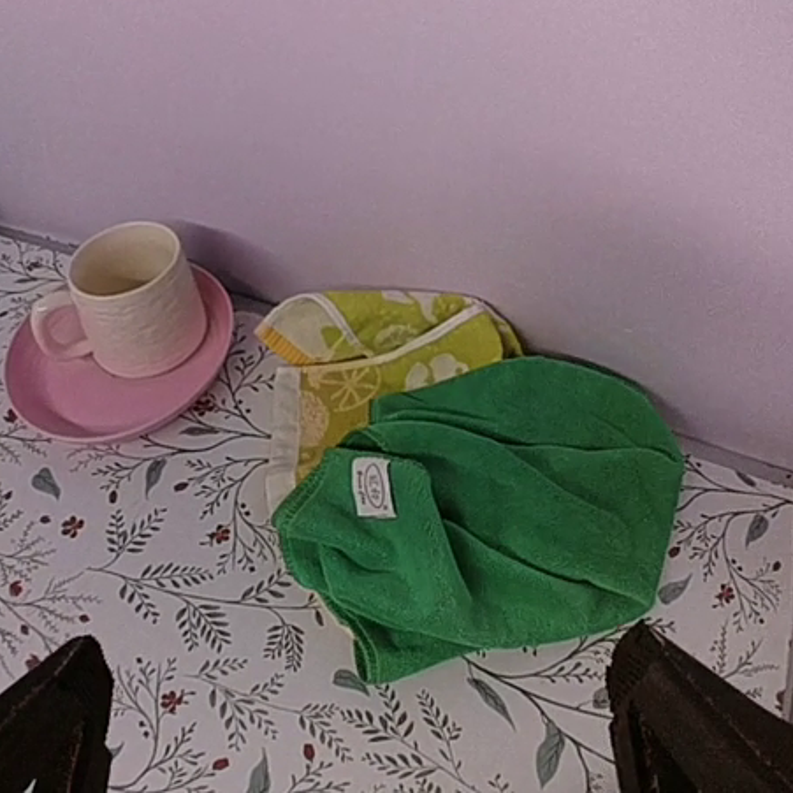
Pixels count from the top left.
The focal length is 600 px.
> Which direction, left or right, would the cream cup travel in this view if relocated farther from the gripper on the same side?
left
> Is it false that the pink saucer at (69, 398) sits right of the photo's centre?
yes
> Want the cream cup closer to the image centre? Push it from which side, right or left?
left
